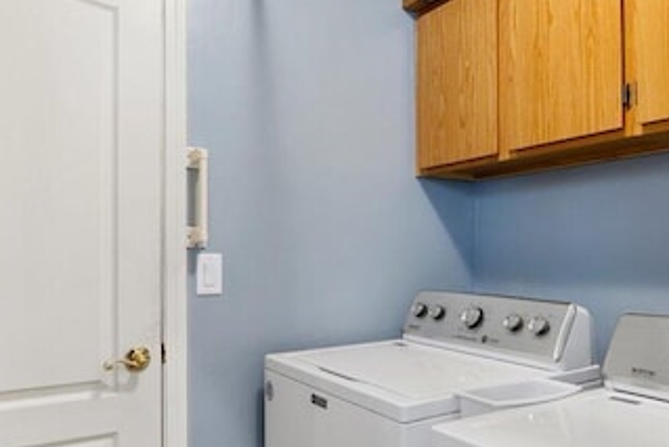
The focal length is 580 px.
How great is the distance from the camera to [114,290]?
1.67 metres

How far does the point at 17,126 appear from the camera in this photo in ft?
5.14

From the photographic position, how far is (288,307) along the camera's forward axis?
1944mm

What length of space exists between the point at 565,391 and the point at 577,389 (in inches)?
1.8

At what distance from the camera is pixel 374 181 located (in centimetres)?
214

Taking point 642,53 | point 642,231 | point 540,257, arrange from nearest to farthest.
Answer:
1. point 642,53
2. point 642,231
3. point 540,257

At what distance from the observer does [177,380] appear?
173cm

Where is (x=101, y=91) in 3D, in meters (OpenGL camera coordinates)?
(-0.64, 0.36, -1.68)

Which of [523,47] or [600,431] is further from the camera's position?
[523,47]

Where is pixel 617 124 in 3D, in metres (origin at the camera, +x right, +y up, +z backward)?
(0.75, 0.26, -1.46)

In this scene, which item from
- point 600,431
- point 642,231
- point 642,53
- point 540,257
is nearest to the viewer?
point 600,431

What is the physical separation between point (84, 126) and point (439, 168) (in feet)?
3.86

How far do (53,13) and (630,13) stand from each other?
4.93 feet

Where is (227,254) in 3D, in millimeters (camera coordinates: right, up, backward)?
(-327, -102, -1847)

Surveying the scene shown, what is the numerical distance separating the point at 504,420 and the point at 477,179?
54.6 inches

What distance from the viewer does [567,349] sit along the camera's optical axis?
58.9 inches

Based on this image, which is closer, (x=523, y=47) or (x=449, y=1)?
(x=523, y=47)

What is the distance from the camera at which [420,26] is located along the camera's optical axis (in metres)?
2.22

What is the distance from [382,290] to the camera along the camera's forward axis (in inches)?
84.2

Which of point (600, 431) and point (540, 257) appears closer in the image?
point (600, 431)

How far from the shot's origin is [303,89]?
2.01 meters

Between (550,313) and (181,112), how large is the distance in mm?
1225

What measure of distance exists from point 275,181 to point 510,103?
0.80 meters
